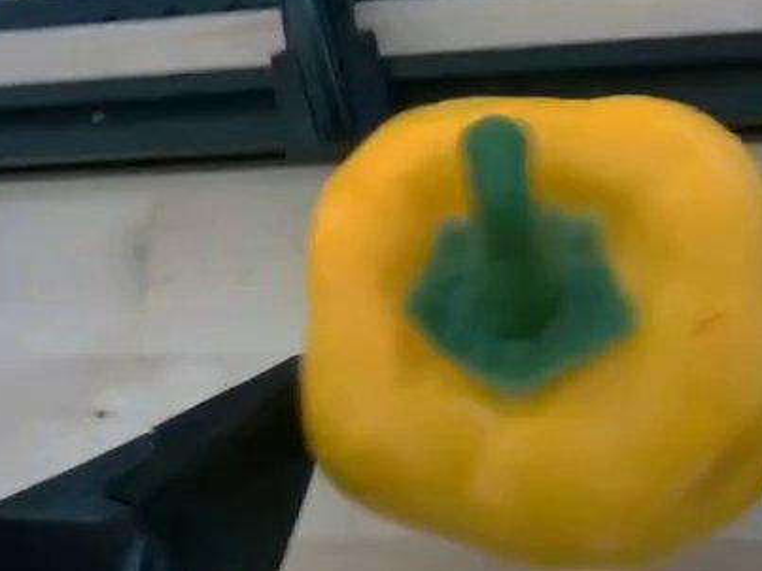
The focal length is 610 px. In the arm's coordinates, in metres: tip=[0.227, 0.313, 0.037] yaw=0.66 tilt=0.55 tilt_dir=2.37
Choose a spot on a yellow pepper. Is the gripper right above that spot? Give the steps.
Yellow pepper: pixel (547, 328)
Spot straight below the gripper: (531, 385)
Offset right in the picture ≈ 0.003 m
Offset up in the picture ≈ 0.007 m
Picture right, in the arm's axes = (cos(yaw), sin(yaw)) = (cos(0.66), sin(0.66)) = (0.790, 0.613)
Picture up, in the arm's axes = (-sin(yaw), cos(yaw)) = (-0.613, 0.790)
Move = offset right * picture right + offset up * picture up = 0.003 * (0.790, 0.613) + 0.007 * (-0.613, 0.790) = (-0.002, 0.007) m
New position = tip + move = (0.227, 0.313) + (-0.002, 0.007) = (0.225, 0.320) m
Distance to move = sqrt((-0.002)^2 + 0.007^2) = 0.007 m
Lined up (within 0.02 m)? 0.007 < 0.02, so yes
